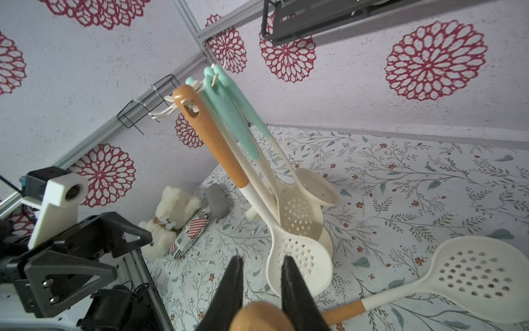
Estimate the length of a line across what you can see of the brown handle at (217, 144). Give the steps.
True size ~ 12.5 cm
Opposite edges: (178, 87), (246, 185)
Apparent size = sqrt((246 - 178)**2 + (185 - 87)**2) = 119 px
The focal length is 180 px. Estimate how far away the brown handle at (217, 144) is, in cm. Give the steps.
Distance = focal length * true size / apparent size = 180 * 12.5 / 119 = 18.9 cm
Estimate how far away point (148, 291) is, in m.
0.567
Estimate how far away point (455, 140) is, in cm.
45.9
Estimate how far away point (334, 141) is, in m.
0.633
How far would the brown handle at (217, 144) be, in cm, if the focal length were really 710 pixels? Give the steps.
Distance = focal length * true size / apparent size = 710 * 12.5 / 119 = 74.6 cm
